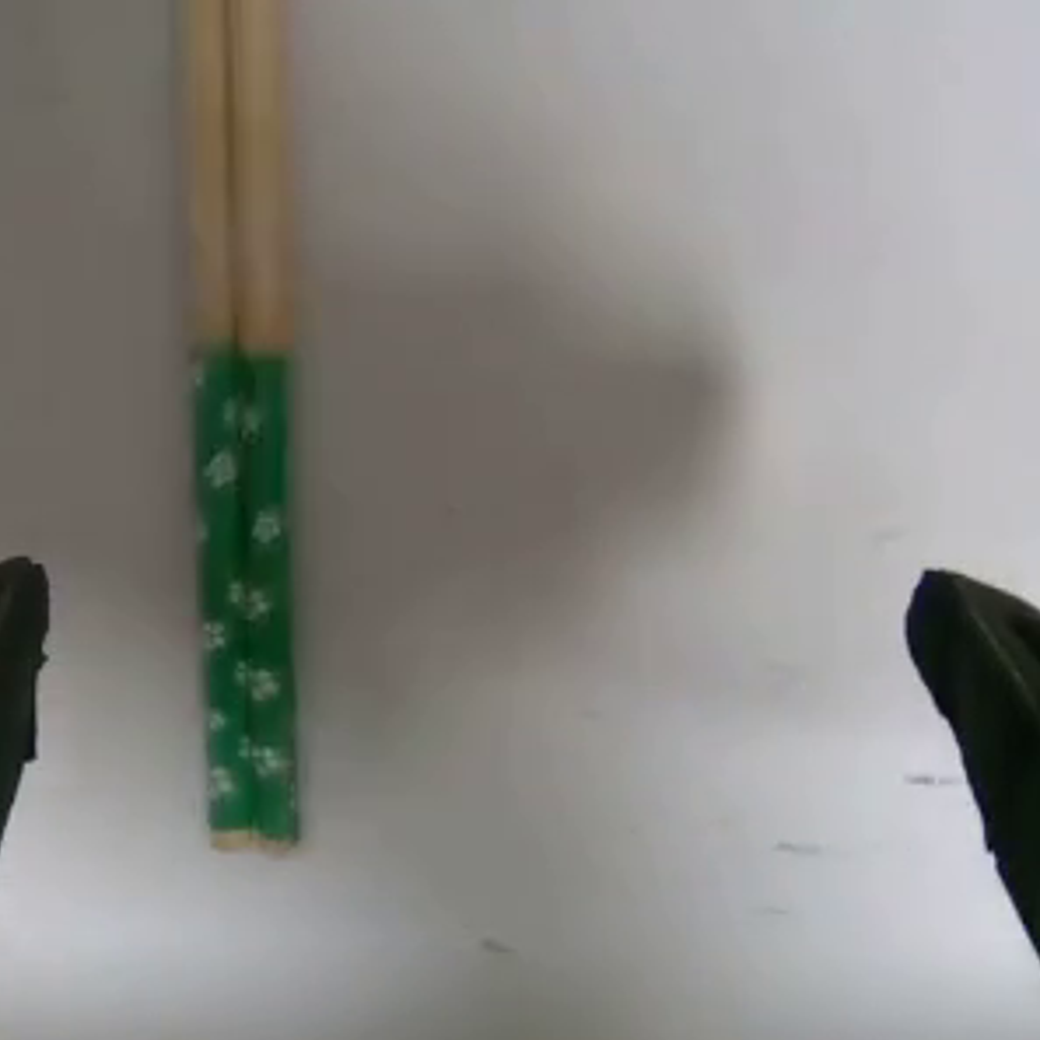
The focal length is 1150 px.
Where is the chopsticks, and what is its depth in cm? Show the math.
Pixel: (239, 527)
Endpoints: (194, 426), (292, 422)
Size in pixels = √((292 - 194)² + (426 - 422)²) = 98 px
Physical size ≈ 1.4 cm
Distance = focal length · physical size / size in pixels = 1150 · 1.4 / 98 = 16.4 cm
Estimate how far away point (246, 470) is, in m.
0.172
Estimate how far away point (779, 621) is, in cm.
18.5
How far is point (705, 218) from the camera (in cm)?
17.3
